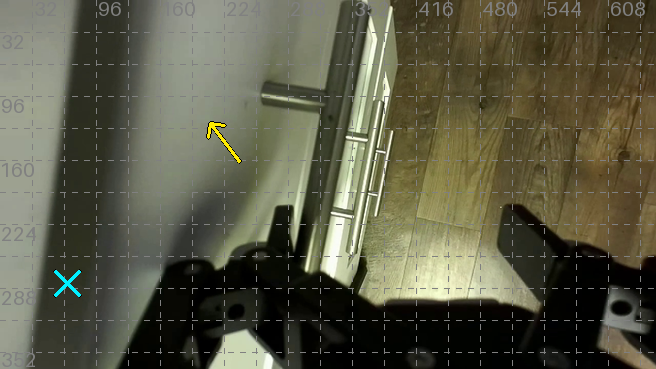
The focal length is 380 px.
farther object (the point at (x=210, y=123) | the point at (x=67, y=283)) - the point at (x=210, y=123)
